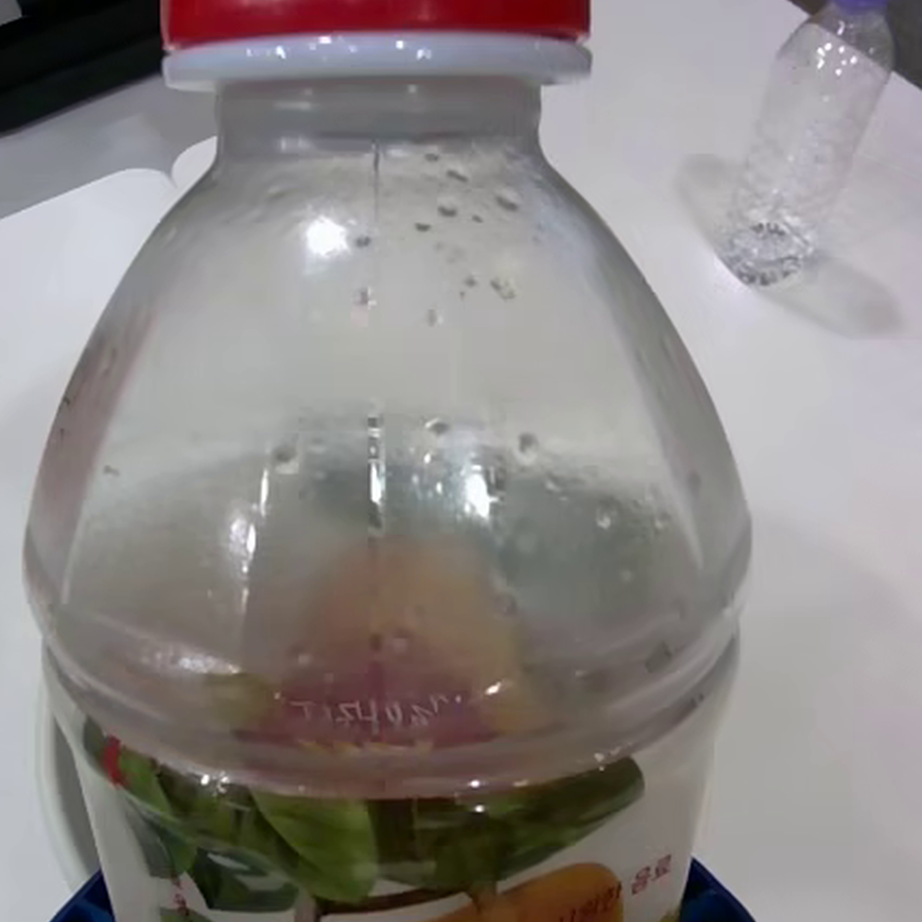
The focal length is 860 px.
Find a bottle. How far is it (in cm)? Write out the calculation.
Pixel: (823, 89)
Edges: (765, 98), (859, 137)
Apparent size = sqrt((859 - 765)^2 + (137 - 98)^2) = 102 px
True size ≈ 6.5 cm
Depth = focal length * true size / apparent size = 860 * 6.5 / 102 = 54.8 cm
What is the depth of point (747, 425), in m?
0.58
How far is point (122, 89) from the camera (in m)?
2.01
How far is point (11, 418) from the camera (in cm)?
61.7
